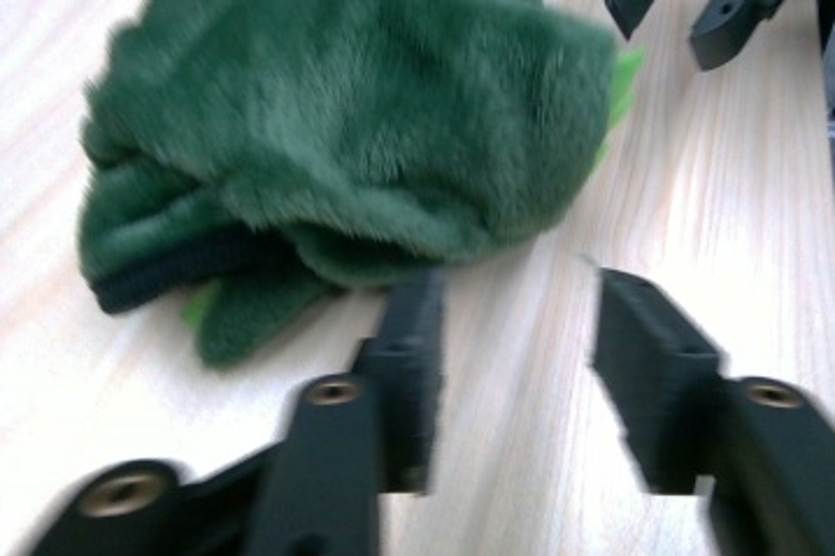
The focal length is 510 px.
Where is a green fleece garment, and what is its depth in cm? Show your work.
Position in the image: (380, 129)
Endpoints: (91, 183), (582, 183)
Size in pixels = 582 - 91 = 491 px
Real size ≈ 14.5 cm
Depth = focal length · real size / size in pixels = 510 · 14.5 / 491 = 15.1 cm
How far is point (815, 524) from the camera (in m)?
0.050
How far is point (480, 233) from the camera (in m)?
0.156
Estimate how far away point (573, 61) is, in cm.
13.7
